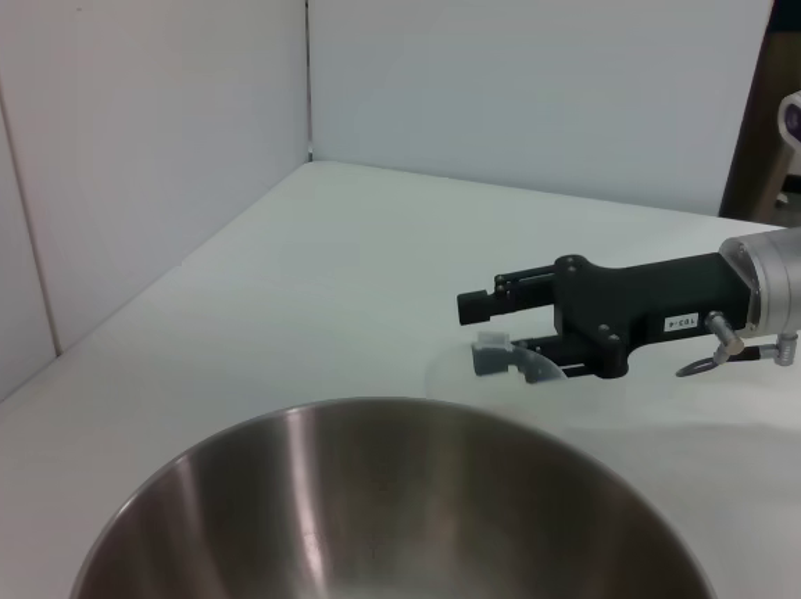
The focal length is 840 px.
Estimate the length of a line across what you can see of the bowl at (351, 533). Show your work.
Actual span ≈ 20.9 cm
Edges: (103, 532), (673, 532)
Apparent span = 673 - 103 = 570 px
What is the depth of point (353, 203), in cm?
77.5
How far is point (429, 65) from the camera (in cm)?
77.8
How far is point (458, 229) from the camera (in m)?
0.729
